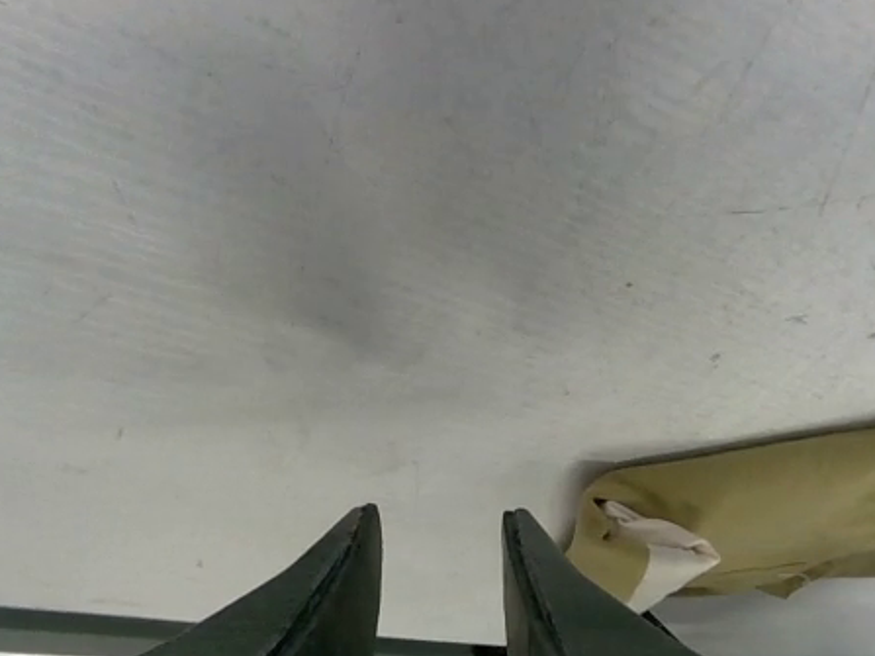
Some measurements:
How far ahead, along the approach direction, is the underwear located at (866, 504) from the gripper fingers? 4.9 centimeters
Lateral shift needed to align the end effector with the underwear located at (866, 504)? Right: 12.3 centimeters
